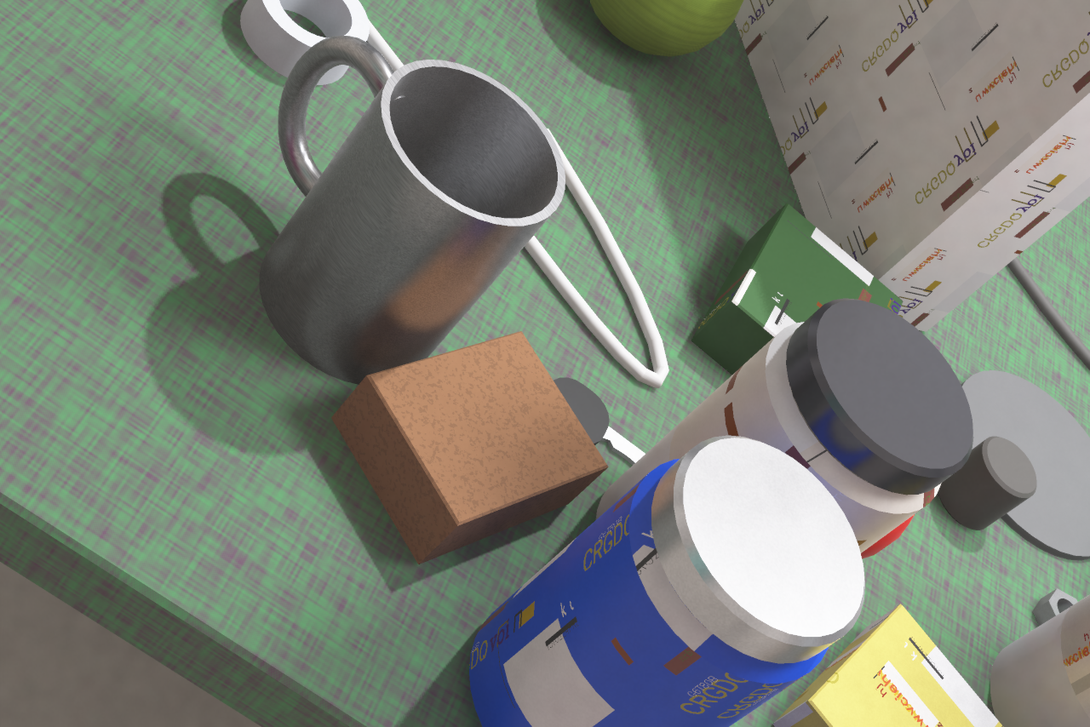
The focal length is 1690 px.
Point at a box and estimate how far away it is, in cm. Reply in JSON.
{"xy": [467, 443], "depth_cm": 56.5}
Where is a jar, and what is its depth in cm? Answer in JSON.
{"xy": [678, 600], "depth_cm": 46.9}
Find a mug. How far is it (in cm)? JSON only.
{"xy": [389, 226], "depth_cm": 53.8}
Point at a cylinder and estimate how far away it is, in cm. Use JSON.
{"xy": [989, 483], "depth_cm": 71.6}
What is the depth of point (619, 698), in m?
0.491
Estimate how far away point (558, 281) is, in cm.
67.5
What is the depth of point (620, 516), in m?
0.490
